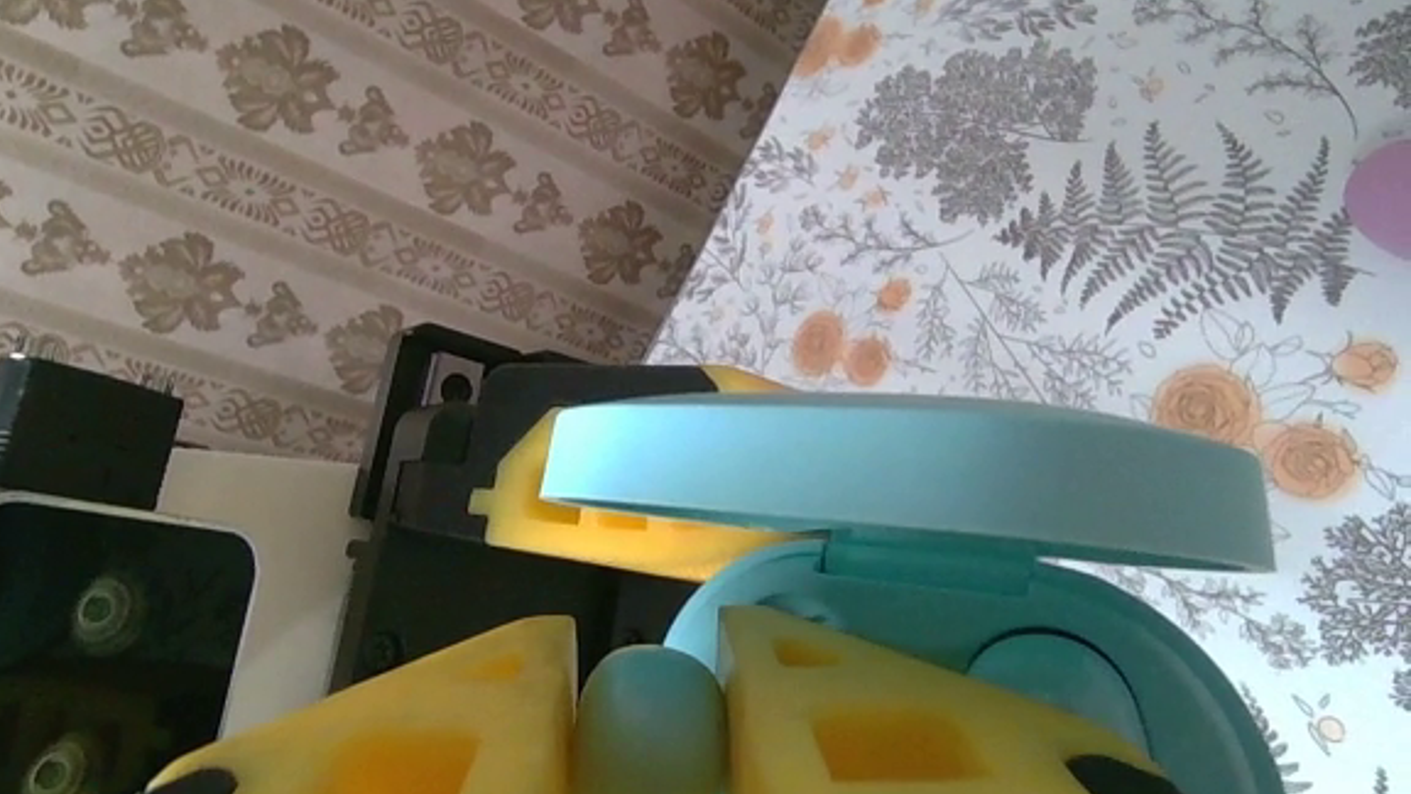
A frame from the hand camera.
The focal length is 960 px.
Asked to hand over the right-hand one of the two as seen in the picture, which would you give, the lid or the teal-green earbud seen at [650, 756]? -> The lid.
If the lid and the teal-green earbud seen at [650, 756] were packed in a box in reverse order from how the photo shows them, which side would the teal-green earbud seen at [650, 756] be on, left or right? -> Right.
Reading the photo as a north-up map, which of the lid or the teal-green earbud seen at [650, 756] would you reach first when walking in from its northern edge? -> The lid.
